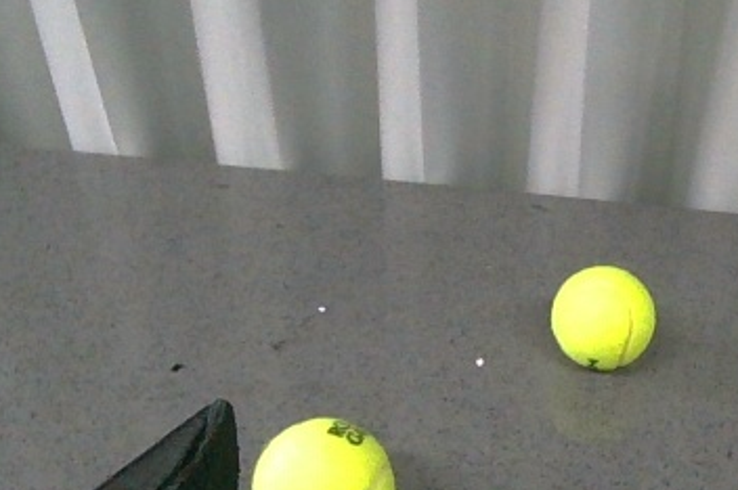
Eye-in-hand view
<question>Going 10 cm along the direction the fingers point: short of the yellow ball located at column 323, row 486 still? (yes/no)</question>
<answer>yes</answer>
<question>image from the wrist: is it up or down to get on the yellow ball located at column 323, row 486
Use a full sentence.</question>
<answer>For pointing at the yellow ball located at column 323, row 486, the required shift in the wrist image is down.</answer>
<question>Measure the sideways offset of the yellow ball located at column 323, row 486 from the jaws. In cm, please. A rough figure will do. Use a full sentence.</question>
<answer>The left/right gap between the gripper fingers and the yellow ball located at column 323, row 486 measures 9 cm left.</answer>
